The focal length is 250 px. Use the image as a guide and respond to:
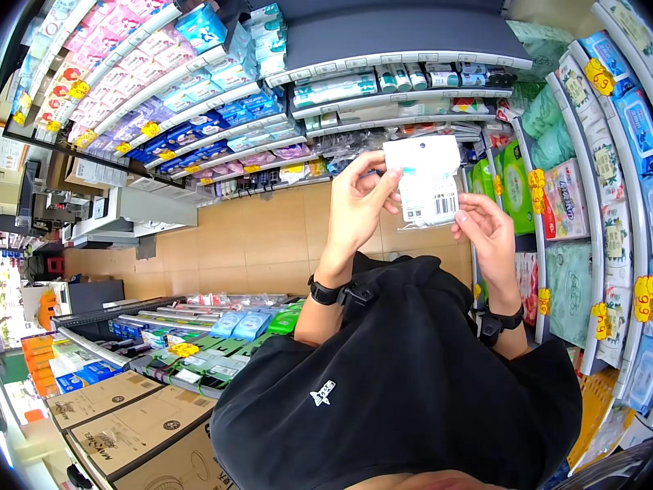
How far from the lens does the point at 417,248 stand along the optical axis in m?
1.631

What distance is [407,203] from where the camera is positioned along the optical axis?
0.313m

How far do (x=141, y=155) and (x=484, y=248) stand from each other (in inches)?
55.82

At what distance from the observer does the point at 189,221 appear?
1882 mm

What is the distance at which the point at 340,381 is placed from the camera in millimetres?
273

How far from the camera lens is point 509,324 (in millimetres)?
310

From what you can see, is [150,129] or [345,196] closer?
[345,196]

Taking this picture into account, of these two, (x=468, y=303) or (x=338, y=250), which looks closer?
(x=338, y=250)

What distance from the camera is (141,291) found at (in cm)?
209.8

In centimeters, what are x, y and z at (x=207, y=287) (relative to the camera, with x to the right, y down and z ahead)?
(-92.9, 33.1, 179.9)

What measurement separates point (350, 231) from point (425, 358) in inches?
7.75

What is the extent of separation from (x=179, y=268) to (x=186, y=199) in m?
0.640

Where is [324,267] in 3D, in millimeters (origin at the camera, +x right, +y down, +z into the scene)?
(-3, 31, 346)

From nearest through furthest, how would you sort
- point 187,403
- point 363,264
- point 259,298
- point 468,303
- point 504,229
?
point 504,229 < point 187,403 < point 468,303 < point 363,264 < point 259,298

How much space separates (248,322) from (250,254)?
1.098 m

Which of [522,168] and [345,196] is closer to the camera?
[345,196]

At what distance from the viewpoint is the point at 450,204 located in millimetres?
297

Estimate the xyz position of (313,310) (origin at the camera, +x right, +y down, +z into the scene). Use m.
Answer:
(-0.022, 0.105, 0.396)

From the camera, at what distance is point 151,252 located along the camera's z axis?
80.31 inches

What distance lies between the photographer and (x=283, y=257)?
1.724m

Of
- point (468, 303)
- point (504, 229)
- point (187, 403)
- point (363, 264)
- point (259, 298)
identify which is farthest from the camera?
point (259, 298)

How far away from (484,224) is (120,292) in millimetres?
3065

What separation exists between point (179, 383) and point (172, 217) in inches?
66.00
